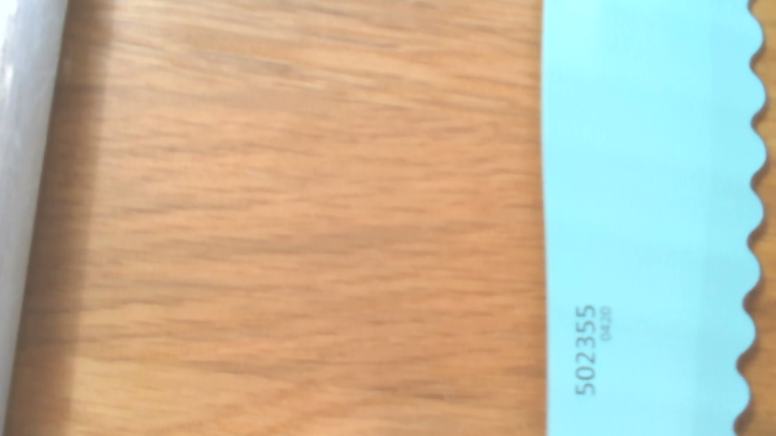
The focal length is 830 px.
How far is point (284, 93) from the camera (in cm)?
15.3
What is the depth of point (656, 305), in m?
0.152
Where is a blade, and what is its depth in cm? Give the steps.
Location: (643, 188)
Endpoints: (546, 240), (747, 245)
Size in the image = sqrt((747 - 546)^2 + (245 - 240)^2) = 201 px
Physical size: about 3.7 cm
Distance from the camera = focal length * physical size / size in the image = 830 * 3.7 / 201 = 15.3 cm
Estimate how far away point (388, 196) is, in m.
0.153
